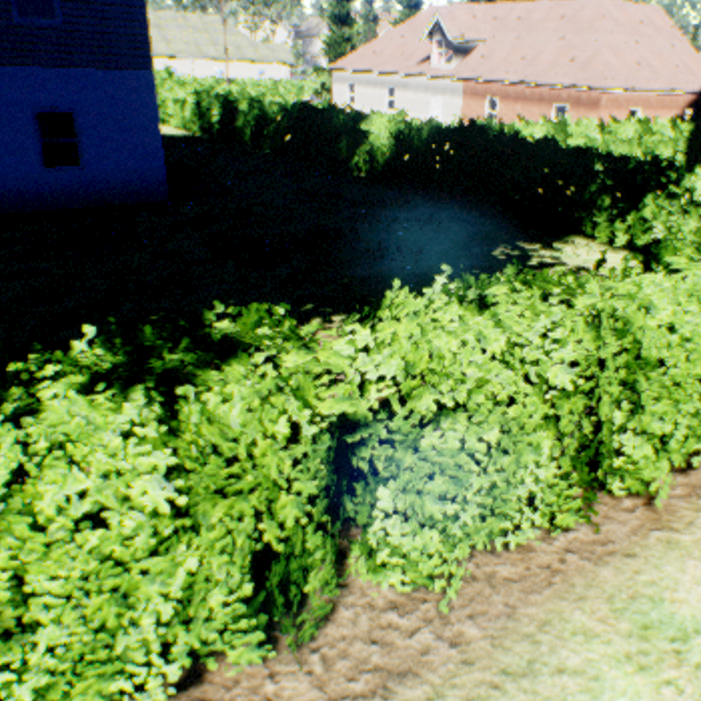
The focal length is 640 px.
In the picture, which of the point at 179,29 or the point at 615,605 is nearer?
the point at 615,605

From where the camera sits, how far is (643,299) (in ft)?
19.2

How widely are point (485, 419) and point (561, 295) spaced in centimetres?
183

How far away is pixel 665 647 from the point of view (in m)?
4.71

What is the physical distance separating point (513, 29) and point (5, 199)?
100 ft

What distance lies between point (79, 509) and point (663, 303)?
4754 millimetres

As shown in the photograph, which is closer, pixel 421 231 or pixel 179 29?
pixel 421 231

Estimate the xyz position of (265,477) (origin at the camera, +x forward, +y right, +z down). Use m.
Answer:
(4.04, -0.50, 0.78)

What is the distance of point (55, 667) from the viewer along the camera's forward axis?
12.2 ft

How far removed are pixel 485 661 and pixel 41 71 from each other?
690 inches

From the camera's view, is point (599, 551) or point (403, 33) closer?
point (599, 551)

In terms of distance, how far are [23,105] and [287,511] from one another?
53.9 feet

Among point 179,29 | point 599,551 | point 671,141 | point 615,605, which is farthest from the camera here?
point 179,29

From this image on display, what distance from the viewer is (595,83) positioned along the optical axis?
2914cm

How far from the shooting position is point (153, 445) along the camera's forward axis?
3.86 meters

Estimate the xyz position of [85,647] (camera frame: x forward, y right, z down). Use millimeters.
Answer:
(3691, -1406, 1607)

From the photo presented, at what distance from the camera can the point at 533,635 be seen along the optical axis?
192 inches

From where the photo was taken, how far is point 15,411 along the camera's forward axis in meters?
4.31

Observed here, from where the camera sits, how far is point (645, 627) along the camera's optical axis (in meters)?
4.89

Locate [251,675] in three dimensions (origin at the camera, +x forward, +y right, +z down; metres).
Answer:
(4.69, -0.67, 2.30)

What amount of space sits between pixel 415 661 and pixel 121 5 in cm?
1785

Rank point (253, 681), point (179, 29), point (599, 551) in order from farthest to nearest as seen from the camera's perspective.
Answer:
point (179, 29), point (599, 551), point (253, 681)

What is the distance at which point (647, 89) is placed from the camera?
98.6 feet
